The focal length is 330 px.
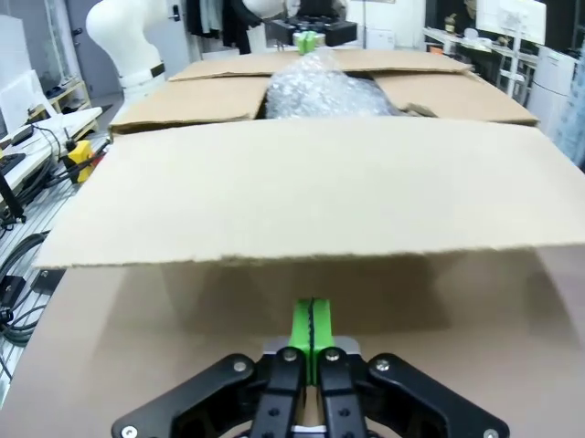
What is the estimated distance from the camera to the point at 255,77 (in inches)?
12.41

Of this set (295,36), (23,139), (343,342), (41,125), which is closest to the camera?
(343,342)

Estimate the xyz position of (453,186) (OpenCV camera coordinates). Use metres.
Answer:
(0.079, -0.020, 0.146)

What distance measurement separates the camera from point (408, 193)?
0.143 meters

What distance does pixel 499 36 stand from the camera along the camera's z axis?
2431mm

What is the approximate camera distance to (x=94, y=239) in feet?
0.454

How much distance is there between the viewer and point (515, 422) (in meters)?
0.136

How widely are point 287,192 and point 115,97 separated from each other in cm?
506.4

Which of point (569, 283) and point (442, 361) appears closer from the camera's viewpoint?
point (442, 361)

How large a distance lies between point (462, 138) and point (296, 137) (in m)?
0.107

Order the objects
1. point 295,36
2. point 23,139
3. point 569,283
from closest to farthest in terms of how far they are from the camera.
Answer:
1. point 569,283
2. point 295,36
3. point 23,139

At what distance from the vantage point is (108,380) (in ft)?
0.574

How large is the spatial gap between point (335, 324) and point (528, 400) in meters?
0.142

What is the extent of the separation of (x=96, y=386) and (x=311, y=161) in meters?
0.199

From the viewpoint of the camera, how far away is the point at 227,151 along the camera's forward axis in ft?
0.606

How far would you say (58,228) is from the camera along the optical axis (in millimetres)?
149

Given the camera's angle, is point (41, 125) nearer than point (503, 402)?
No

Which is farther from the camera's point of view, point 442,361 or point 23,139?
point 23,139

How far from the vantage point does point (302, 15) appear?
411 mm

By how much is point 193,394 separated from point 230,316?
0.419 feet

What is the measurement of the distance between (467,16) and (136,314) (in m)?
4.271

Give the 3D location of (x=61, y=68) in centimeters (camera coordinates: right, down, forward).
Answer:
(-246.3, -169.4, 253.2)

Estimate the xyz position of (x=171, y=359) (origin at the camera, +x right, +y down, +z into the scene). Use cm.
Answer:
(-7.9, 8.5, 18.9)
